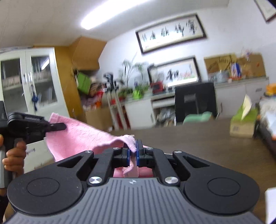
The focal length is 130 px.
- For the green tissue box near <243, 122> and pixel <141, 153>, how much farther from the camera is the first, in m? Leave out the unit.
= 0.209
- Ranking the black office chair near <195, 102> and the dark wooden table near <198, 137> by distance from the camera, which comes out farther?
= black office chair
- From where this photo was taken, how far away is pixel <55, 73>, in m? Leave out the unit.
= 1.284
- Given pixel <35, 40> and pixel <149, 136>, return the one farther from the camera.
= pixel <35, 40>
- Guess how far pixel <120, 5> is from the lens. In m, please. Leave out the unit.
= 1.193
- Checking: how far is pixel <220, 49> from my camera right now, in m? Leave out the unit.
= 1.488
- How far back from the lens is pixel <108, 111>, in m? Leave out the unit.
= 2.042
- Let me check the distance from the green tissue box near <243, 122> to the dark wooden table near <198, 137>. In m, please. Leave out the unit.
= 0.179
